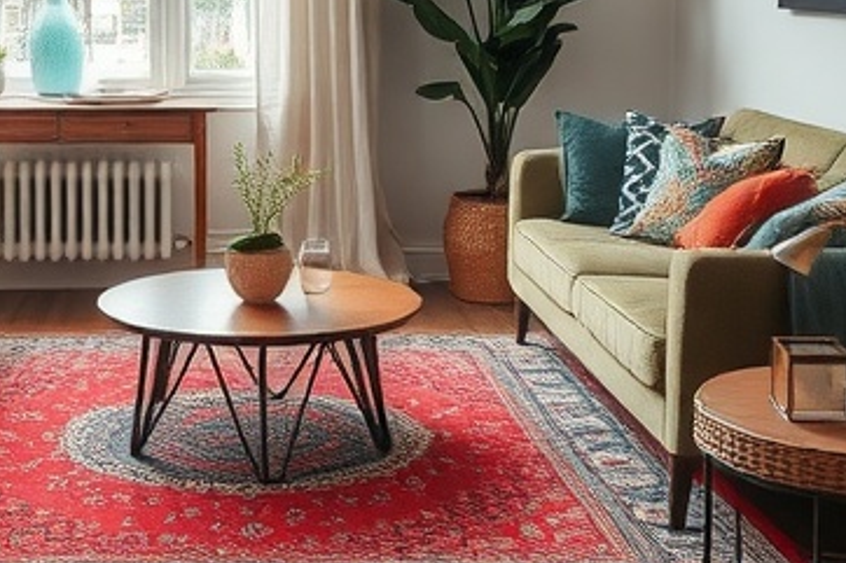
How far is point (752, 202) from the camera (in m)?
3.898
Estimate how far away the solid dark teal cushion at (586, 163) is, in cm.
508.6
